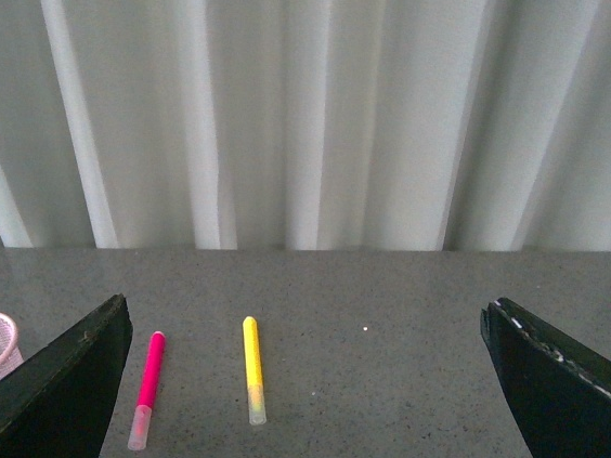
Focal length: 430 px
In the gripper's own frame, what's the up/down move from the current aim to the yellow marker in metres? Shift 0.283 metres down to line up.
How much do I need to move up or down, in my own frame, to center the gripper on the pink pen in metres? Nudge it 0.286 metres down.
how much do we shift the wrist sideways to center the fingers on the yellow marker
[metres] 0.020 metres to the left, approximately.
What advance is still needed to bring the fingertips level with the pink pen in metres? 0.207 metres.
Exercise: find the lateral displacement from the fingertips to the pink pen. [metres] 0.122 metres to the left, approximately.
